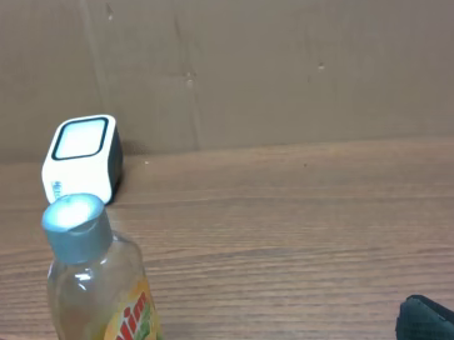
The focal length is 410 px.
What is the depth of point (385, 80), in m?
0.558
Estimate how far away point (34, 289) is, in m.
0.406
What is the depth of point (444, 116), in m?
0.565
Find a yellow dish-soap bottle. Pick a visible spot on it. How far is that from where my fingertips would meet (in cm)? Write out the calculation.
Where the fingertips would meet: at (203, 314), depth ~ 9.5 cm
Yellow dish-soap bottle: at (98, 285), depth ~ 21.2 cm
Ahead = object depth - fingertip depth = 21.2 - 9.5 = 11.7 cm
Right of the fingertips ~ -5.5 cm
Down from the fingertips ~ 2.8 cm
Straight-line distance = sqrt(ahead**2 + right**2 + down**2) = sqrt(11.7**2 + (-5.5)**2 + 2.8**2) = 13.2 cm
